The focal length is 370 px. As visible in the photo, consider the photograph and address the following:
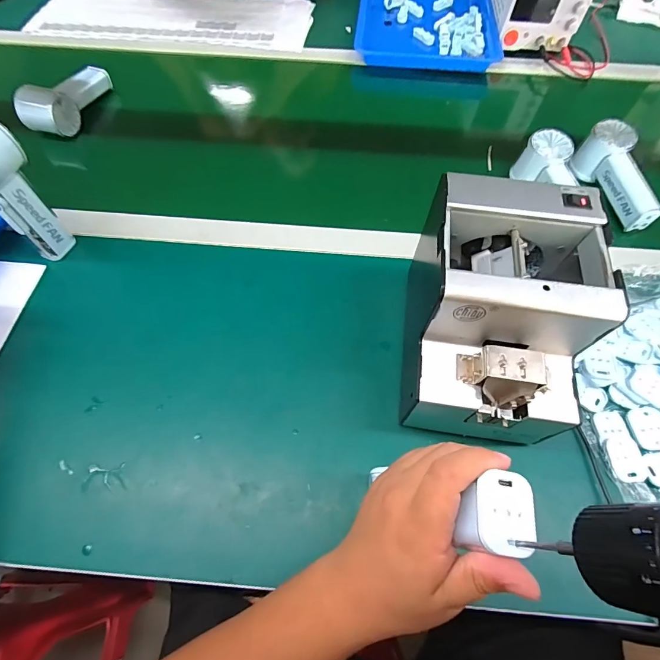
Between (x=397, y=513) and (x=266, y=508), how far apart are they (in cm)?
15.5

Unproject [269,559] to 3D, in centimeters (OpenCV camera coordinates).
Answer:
(-5.0, 18.9, 29.3)

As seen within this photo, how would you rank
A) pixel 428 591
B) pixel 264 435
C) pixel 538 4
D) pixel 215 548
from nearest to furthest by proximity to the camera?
1. pixel 428 591
2. pixel 215 548
3. pixel 264 435
4. pixel 538 4

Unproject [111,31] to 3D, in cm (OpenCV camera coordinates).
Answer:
(-42.5, -57.4, 74.3)

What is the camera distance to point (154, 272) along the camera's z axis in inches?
17.88

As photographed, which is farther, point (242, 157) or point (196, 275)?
point (242, 157)

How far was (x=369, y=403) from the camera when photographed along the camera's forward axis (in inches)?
14.29

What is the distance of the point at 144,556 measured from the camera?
11.52 inches

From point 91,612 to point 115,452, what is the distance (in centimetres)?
65.5

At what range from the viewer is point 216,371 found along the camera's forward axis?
1.258ft

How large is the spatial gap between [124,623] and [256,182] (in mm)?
1119

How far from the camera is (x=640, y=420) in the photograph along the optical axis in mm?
358

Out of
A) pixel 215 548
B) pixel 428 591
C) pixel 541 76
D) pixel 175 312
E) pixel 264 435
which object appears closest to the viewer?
pixel 428 591

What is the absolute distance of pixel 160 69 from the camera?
3.010 ft

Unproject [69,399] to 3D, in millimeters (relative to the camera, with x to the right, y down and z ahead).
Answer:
(-261, 71, 364)

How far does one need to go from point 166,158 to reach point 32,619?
922 millimetres

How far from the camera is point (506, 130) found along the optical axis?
856mm

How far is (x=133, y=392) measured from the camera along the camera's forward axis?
36.9 cm

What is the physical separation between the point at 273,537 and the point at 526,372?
0.241m

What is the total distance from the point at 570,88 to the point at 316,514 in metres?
0.893

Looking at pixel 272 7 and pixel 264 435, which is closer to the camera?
pixel 264 435

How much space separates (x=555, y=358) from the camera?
298 millimetres

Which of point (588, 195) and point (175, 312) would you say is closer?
point (588, 195)
